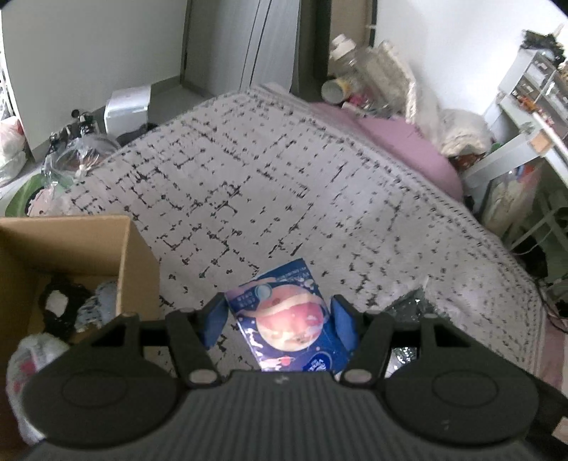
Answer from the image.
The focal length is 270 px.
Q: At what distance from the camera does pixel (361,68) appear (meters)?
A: Roughly 0.520 m
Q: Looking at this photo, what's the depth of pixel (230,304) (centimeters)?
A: Roughly 13.8 cm
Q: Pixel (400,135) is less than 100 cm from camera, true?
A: Yep
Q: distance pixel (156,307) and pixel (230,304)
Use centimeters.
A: Roughly 10.0 cm
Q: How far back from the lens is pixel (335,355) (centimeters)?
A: Roughly 12.5 cm
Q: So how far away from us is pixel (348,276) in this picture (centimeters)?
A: Roughly 28.3 cm
